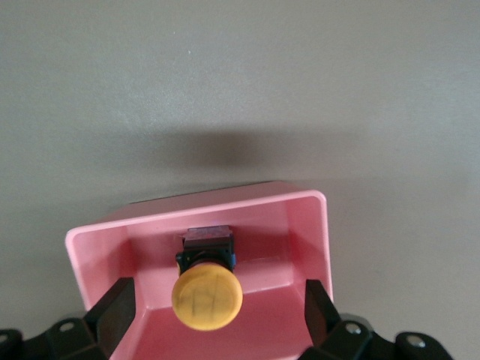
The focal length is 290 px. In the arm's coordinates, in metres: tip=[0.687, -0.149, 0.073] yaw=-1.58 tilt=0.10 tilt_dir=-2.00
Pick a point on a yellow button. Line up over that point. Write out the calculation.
Yellow button: at (207, 296)
Spot straight below the gripper: (222, 286)
Error right in the image ≈ -0.009 m
Error up in the image ≈ 0.003 m
Image right, in the arm's axes = (cos(yaw), sin(yaw)) = (cos(-1.58), sin(-1.58)) = (-0.009, -1.000)
Image up, in the arm's axes = (-sin(yaw), cos(yaw)) = (1.000, -0.009)
Move = error right × image right + error up × image up = -0.009 × (-0.009, -1.000) + 0.003 × (1.000, -0.009) = (0.003, 0.009) m
Goal = tip + move = (0.687, -0.149) + (0.003, 0.009) = (0.690, -0.140) m
Distance to move = √(0.003² + 0.009²) = 0.009 m
Lined up before the move (within 0.02 m)? 0.009 < 0.02, so yes
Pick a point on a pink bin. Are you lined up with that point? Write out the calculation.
Pink bin: at (277, 219)
Spot straight below the gripper: (222, 286)
Error right in the image ≈ 0.047 m
Error up in the image ≈ 0.017 m
Image right, in the arm's axes = (cos(yaw), sin(yaw)) = (cos(-1.58), sin(-1.58)) = (-0.009, -1.000)
Image up, in the arm's axes = (-sin(yaw), cos(yaw)) = (1.000, -0.009)
Move = error right × image right + error up × image up = 0.047 × (-0.009, -1.000) + 0.017 × (1.000, -0.009) = (0.017, -0.047) m
Goal = tip + move = (0.687, -0.149) + (0.017, -0.047) = (0.704, -0.196) m
Distance to move = √(0.017² + (-0.047)²) = 0.050 m
Lined up (within 0.02 m)? 0.050 ≥ 0.02, so no
